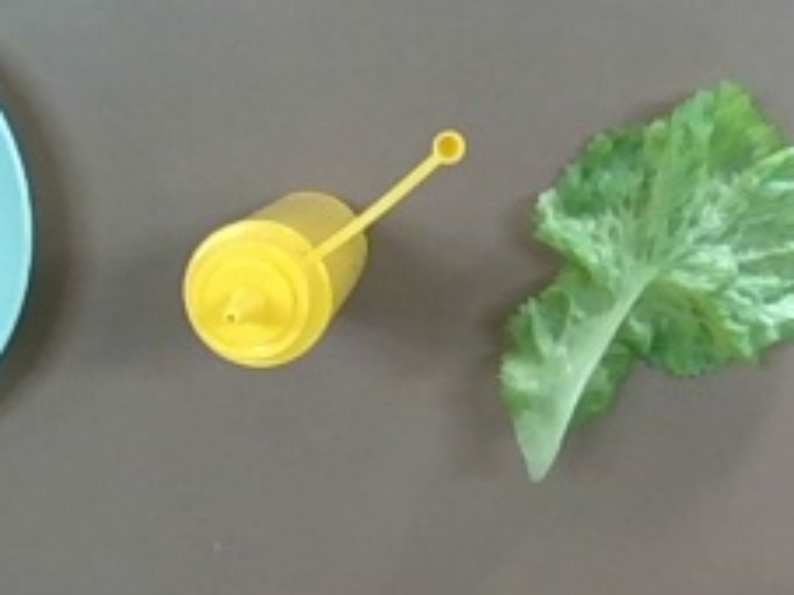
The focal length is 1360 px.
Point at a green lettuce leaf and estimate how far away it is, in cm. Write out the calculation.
Location: (687, 222)
Edges: (582, 153), (700, 372)
Span in the image = sqrt((700 - 582)^2 + (372 - 153)^2) = 249 px
Physical span: about 10.4 cm
Depth = focal length * physical span / span in the image = 1360 * 10.4 / 249 = 56.8 cm
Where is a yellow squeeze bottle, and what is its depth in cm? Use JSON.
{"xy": [274, 274], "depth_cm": 42.2}
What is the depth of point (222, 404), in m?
0.589
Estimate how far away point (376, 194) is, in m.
0.566
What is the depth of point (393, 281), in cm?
57.4
